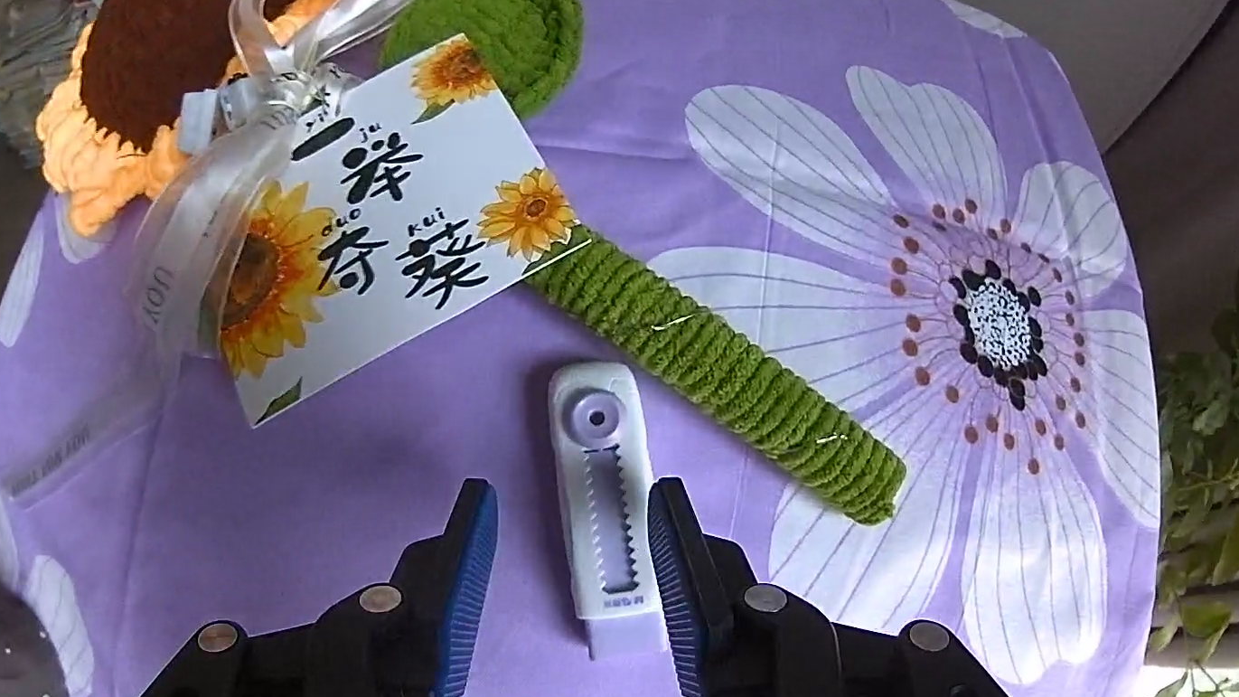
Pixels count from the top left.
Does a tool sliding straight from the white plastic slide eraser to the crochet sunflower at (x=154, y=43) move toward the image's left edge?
yes

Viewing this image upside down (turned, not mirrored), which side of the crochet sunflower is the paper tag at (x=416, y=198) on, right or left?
left

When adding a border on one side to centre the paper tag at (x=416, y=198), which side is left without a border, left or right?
right

